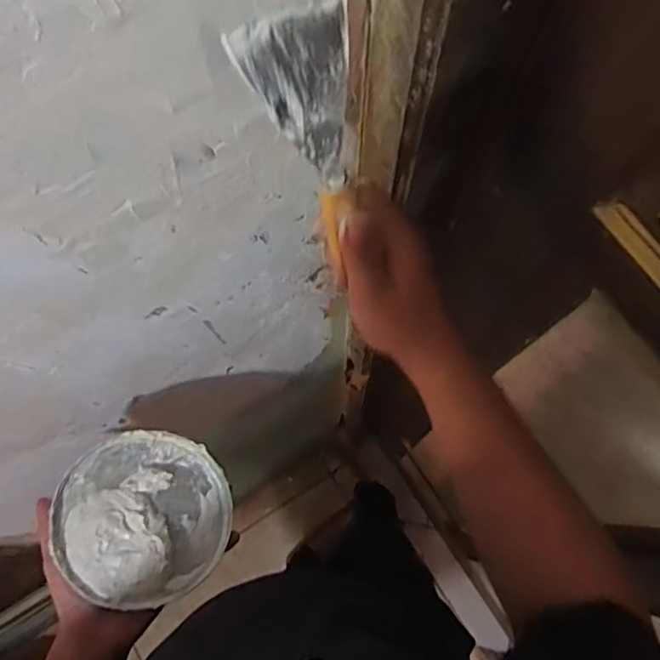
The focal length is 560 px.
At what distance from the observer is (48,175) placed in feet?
0.961

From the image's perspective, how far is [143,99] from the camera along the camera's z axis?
28.7cm

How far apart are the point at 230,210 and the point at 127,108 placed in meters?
0.133

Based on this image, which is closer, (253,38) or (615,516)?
(253,38)

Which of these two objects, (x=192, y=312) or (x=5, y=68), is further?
(x=192, y=312)

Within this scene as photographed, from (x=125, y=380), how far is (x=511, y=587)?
399 mm

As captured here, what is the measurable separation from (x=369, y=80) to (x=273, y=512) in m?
1.662

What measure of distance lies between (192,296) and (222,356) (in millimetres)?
181

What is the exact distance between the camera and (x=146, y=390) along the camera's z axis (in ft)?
2.011

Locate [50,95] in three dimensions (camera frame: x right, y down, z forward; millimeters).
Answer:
(-127, -107, 256)

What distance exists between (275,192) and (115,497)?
0.300 m

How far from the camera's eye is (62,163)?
29.2 centimetres

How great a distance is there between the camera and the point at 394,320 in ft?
1.175

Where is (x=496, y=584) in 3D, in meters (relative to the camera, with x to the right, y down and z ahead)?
(0.127, 0.194, 0.429)

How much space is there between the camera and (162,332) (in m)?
0.518

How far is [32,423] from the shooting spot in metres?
0.530

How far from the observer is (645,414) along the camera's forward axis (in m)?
0.462

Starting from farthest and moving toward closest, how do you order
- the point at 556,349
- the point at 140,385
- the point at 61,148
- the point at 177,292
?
the point at 140,385, the point at 556,349, the point at 177,292, the point at 61,148

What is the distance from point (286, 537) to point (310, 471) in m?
0.219

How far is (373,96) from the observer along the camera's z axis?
371 mm

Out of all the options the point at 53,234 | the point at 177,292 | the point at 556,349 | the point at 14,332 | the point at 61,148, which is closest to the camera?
the point at 61,148

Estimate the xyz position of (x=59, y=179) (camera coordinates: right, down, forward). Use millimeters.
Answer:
(-144, -80, 299)

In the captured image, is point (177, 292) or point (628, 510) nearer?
point (177, 292)
